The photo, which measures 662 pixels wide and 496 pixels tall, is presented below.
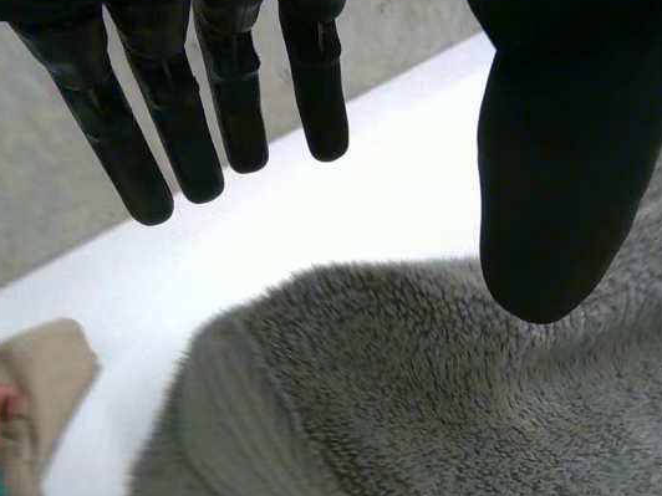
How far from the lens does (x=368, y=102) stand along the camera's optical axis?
70.9cm

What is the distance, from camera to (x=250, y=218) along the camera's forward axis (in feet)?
1.493

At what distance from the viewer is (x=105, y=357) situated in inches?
12.58

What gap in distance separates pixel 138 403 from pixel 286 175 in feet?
1.048

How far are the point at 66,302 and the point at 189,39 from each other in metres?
0.354

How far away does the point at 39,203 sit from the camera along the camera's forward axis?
1.761 feet

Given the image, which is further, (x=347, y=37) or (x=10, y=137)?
(x=347, y=37)

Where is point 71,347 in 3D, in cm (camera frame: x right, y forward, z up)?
(-16.0, 29.3, -6.2)

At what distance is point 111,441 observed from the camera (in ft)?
0.809

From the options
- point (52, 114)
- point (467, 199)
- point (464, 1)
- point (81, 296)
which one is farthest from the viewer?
point (464, 1)

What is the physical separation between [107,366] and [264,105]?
46.5 centimetres

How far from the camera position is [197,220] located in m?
0.505

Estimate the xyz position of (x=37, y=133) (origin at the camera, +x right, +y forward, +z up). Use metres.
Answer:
(-0.321, 0.523, 0.125)

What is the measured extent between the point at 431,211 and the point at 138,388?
22.6cm

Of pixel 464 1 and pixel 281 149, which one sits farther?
pixel 464 1

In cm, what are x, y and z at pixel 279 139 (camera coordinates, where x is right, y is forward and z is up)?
(-7.3, 69.2, 15.3)

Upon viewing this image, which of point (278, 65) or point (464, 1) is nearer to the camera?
point (278, 65)

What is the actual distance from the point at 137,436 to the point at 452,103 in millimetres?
480

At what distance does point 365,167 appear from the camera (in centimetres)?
47.6

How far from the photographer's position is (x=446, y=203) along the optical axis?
35.8 centimetres

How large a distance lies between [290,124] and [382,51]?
20.8 cm

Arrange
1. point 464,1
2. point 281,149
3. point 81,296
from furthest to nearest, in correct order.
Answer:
point 464,1 > point 281,149 > point 81,296

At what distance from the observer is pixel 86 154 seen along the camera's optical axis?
1.826ft
